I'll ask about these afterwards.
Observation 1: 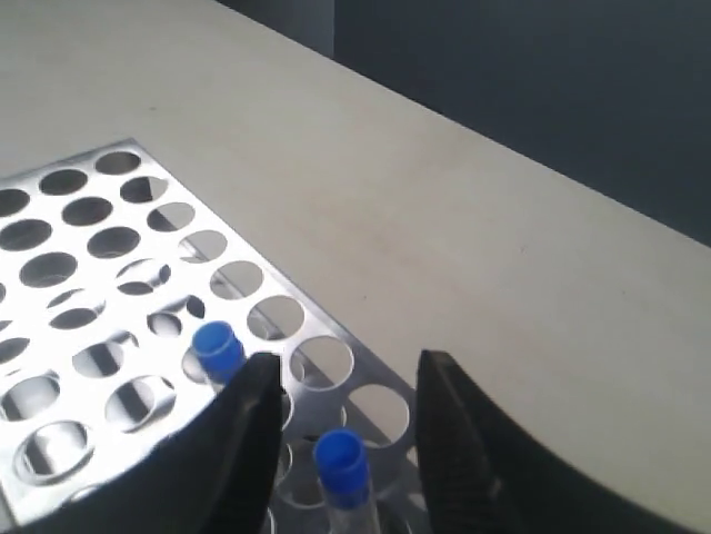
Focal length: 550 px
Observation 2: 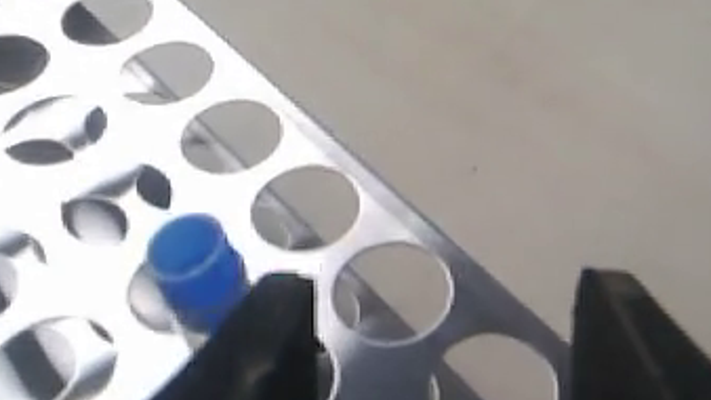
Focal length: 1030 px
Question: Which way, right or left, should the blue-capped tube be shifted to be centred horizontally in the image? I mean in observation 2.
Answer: right

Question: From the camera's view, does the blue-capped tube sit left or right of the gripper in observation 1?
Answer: left

